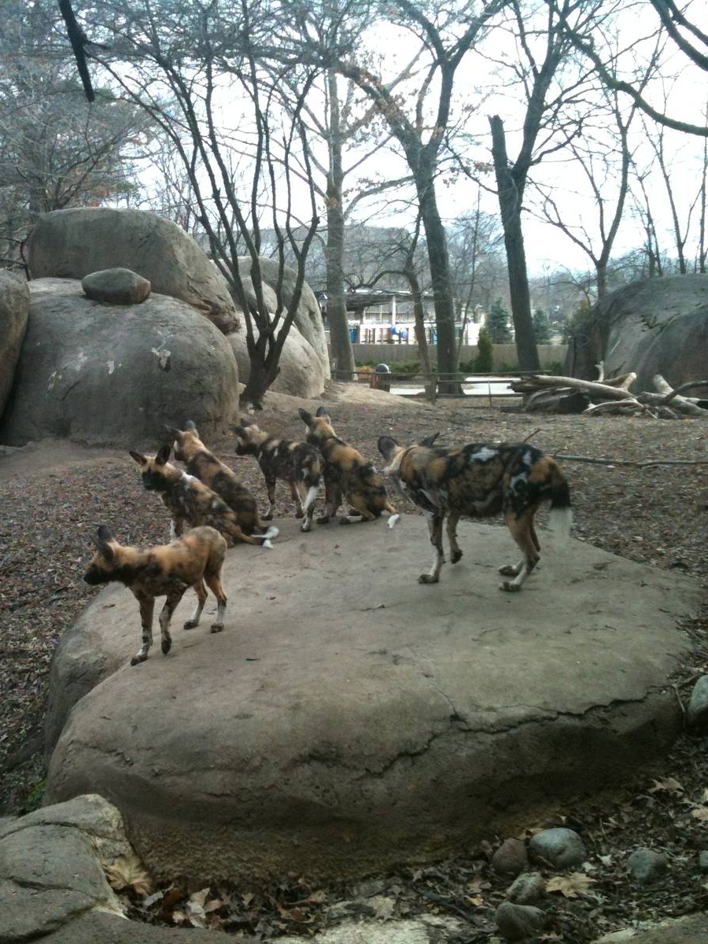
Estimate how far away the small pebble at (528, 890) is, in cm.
400.0
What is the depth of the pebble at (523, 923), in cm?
400.0
